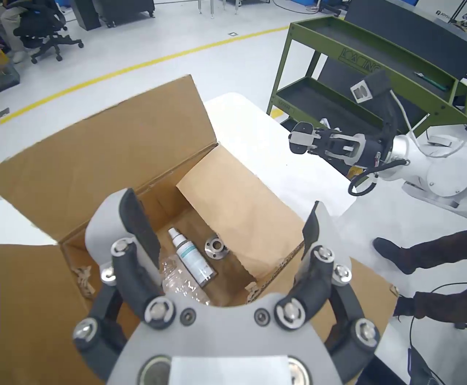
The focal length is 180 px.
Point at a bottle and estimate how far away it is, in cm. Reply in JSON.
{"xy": [192, 258], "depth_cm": 35.4}
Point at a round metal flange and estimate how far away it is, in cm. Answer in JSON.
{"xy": [214, 248], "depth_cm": 39.0}
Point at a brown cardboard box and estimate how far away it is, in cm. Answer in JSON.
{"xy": [154, 143], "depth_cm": 28.2}
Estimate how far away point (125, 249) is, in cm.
7.8
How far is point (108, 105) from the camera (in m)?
1.529
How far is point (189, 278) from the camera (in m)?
0.362
